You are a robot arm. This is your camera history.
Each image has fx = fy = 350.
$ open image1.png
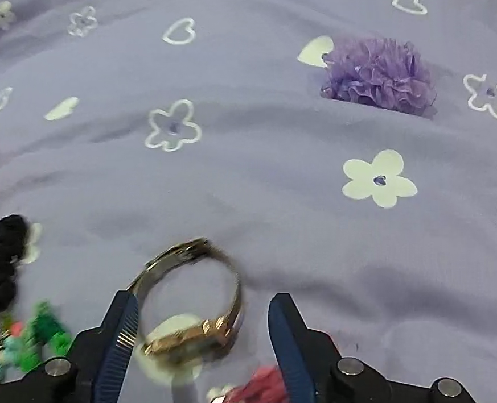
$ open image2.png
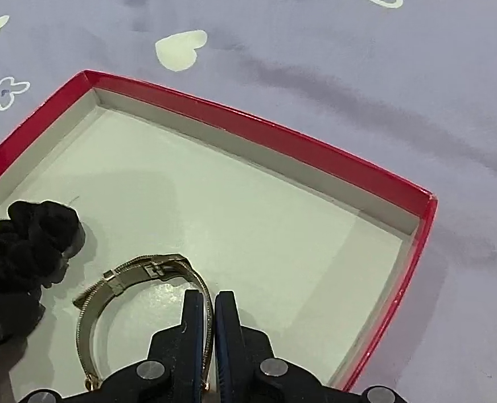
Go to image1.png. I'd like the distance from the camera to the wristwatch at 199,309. It's roughly 165mm from the lens.
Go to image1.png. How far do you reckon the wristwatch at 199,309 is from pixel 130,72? Estimated: 244mm.
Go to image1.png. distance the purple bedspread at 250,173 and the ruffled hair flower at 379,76 Close to 104mm.
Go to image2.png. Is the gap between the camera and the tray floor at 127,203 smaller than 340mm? Yes.
